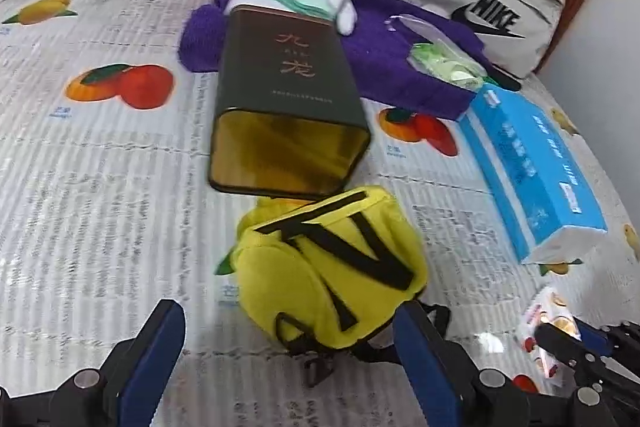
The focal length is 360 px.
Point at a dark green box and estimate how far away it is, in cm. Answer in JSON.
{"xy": [289, 120], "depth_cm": 16.7}
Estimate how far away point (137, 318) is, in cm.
15.2
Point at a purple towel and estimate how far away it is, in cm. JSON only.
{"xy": [198, 43], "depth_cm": 24.7}
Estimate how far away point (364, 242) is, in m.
0.18
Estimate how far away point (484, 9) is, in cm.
41.3
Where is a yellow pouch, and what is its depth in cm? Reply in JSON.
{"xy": [368, 269], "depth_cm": 17.4}
